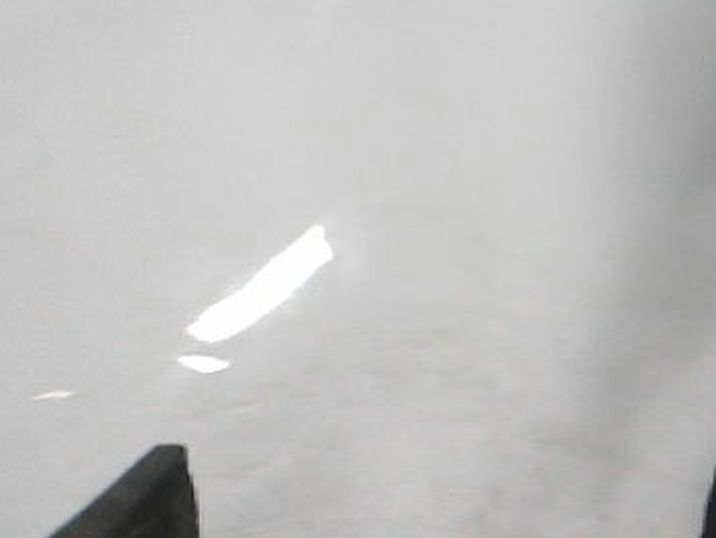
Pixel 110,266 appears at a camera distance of 0.175 meters.
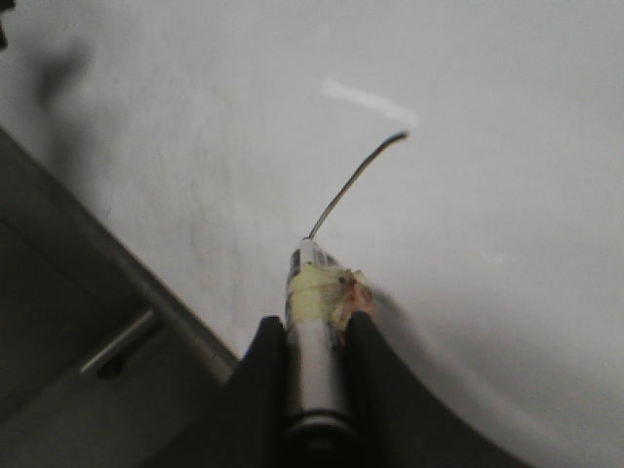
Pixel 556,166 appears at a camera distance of 0.145 meters.
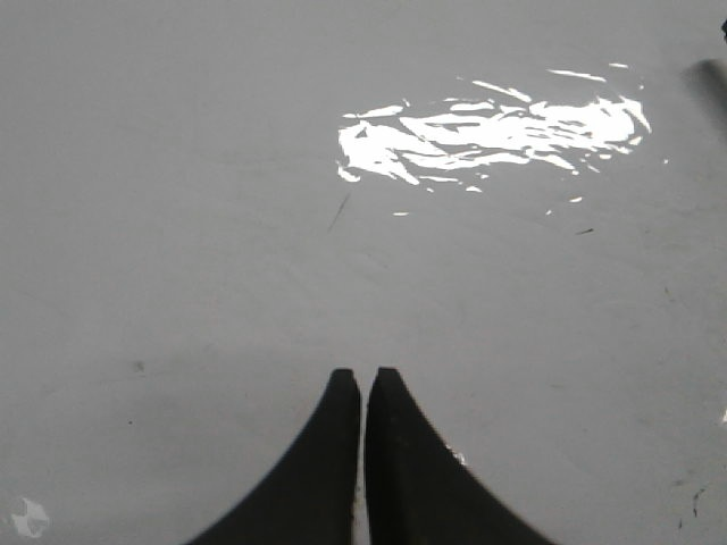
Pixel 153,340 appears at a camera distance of 0.186 meters.
